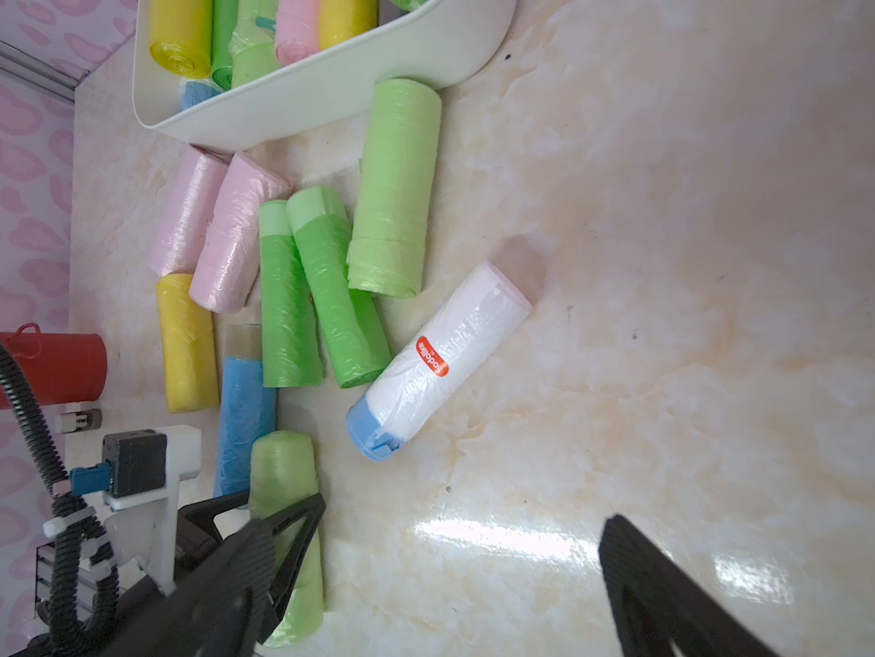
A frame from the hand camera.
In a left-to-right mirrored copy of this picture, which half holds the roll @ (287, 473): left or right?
right

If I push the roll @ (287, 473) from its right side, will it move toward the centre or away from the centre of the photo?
away from the centre

